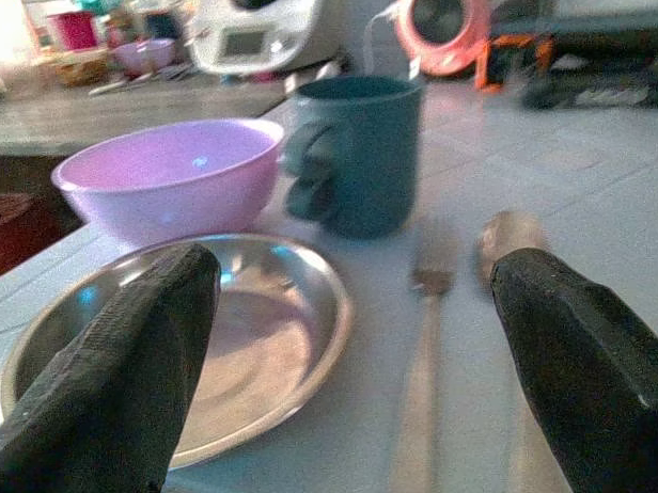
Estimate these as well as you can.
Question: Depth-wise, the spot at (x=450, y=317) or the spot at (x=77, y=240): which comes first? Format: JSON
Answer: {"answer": "spot at (x=450, y=317)"}

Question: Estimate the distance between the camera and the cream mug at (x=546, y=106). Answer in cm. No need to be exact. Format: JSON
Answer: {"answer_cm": null}

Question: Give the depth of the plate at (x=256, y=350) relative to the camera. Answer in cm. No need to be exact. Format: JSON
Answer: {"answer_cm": 19}

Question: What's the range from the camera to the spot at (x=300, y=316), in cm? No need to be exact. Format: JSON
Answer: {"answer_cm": 20}

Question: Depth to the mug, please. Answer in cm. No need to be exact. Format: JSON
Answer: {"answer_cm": 23}

